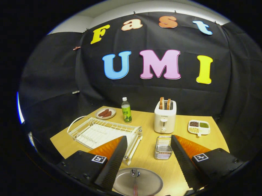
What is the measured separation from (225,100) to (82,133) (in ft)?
4.268

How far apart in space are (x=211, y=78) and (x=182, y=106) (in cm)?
41.8

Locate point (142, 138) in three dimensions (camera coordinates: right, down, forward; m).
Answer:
(0.055, 0.261, 0.446)

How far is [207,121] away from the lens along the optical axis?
1.506 ft

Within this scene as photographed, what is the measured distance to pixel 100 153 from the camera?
8.2 centimetres

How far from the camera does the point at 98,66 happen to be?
0.865 meters

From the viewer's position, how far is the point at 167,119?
0.413m

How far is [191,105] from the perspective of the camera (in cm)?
67.7

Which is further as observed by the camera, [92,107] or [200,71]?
[92,107]

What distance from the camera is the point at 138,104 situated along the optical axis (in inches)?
33.52

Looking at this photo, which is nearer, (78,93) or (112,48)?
(112,48)

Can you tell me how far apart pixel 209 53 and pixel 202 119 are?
68.1 centimetres

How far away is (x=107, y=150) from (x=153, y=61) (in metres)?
0.745

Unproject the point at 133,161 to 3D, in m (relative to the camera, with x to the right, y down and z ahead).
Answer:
(-0.010, 0.316, 0.298)

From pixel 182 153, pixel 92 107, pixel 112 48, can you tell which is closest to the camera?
pixel 182 153

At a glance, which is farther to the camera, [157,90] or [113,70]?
[113,70]

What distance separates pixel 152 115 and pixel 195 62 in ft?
2.115

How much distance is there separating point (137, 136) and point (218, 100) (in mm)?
835

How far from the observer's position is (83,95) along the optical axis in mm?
1031

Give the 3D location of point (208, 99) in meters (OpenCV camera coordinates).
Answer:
(0.705, 0.004, 0.591)

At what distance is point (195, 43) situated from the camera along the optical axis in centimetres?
46.6

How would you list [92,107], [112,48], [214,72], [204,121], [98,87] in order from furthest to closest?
[92,107] → [98,87] → [112,48] → [214,72] → [204,121]

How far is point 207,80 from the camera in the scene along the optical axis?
54.9cm
